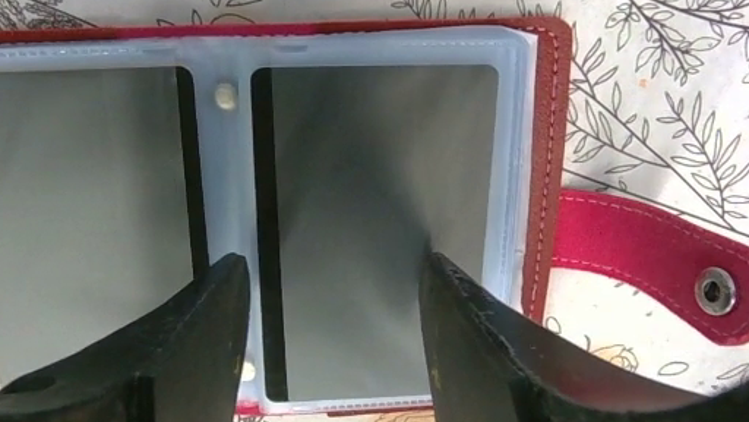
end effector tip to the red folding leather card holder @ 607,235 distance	2.7 in
